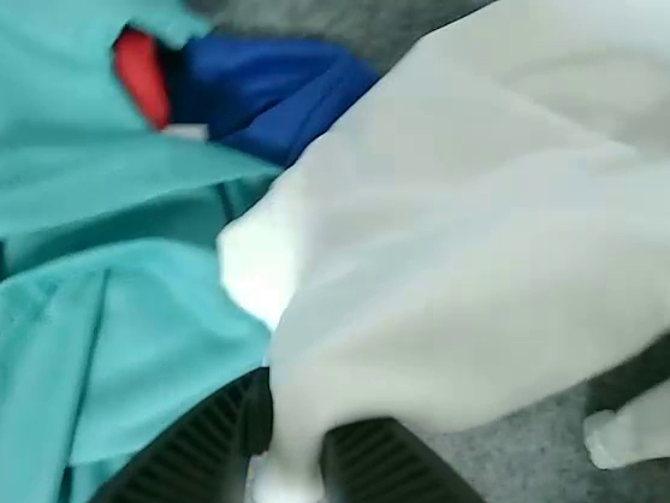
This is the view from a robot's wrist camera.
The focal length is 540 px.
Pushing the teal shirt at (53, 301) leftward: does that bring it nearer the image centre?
no
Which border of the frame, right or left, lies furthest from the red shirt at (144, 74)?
right
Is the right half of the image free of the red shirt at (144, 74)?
yes
